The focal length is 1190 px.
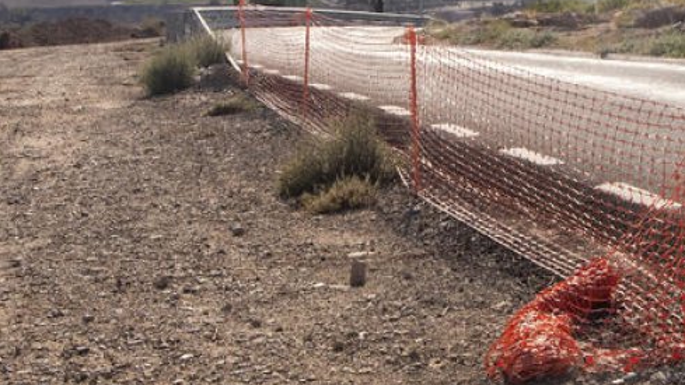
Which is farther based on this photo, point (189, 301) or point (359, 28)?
point (359, 28)

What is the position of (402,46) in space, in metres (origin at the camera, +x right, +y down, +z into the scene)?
(1.25, -3.01, 24.56)

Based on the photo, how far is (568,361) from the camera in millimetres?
5591

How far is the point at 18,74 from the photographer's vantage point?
27512 mm

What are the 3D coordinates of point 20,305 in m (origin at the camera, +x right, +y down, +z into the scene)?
(-2.03, 0.71, 7.96)

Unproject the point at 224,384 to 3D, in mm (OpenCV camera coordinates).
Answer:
(-566, 937, 6071)

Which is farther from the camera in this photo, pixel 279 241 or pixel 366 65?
pixel 366 65

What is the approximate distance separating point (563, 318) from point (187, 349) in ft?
6.77

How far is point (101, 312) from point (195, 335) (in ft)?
3.00

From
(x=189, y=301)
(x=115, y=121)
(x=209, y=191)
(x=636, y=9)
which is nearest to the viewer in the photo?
(x=189, y=301)

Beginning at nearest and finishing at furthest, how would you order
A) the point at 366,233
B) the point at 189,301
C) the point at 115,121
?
the point at 189,301 < the point at 366,233 < the point at 115,121

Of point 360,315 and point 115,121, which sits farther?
point 115,121

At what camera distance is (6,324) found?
756cm

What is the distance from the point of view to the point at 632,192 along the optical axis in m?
8.80

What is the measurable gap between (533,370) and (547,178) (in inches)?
170

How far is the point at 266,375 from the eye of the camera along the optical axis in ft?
20.1

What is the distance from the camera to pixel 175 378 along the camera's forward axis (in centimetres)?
622

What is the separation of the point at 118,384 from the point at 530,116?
8091 mm

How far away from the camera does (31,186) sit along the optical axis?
12.6 m

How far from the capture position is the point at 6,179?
13.2 m

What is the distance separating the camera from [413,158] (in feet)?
34.1

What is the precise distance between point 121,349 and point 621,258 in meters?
2.94

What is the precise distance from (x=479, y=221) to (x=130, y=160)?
6.09m
